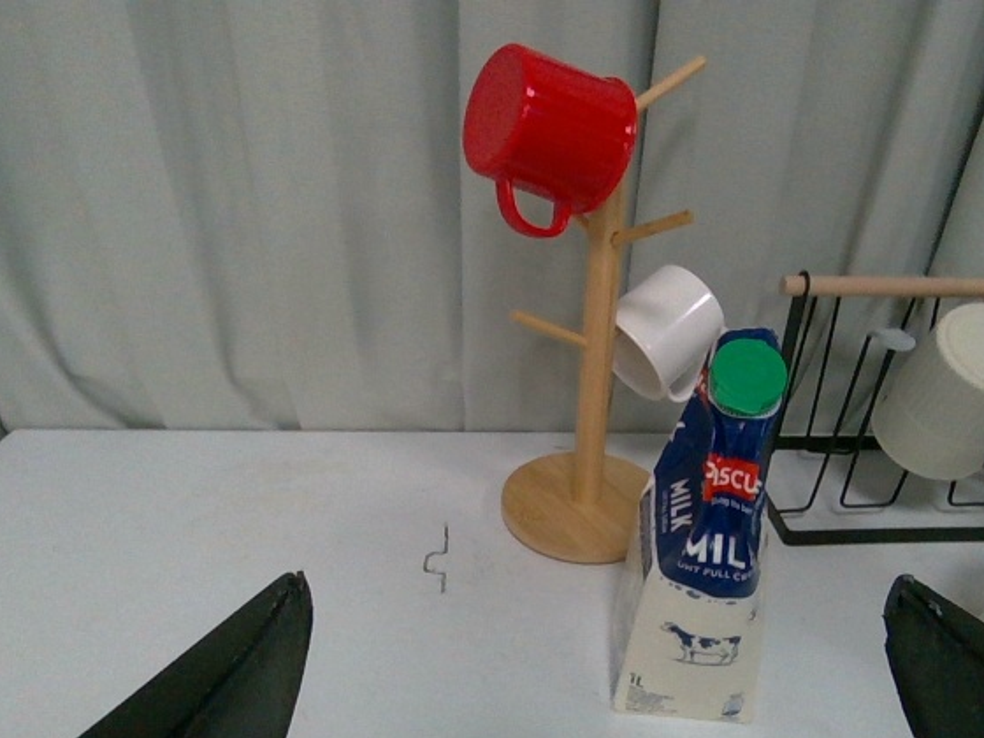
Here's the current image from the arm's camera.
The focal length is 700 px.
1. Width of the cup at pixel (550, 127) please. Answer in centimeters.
roughly 8.8 centimetres
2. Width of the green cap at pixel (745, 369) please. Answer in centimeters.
roughly 2.9 centimetres
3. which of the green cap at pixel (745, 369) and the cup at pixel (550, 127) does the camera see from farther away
the cup
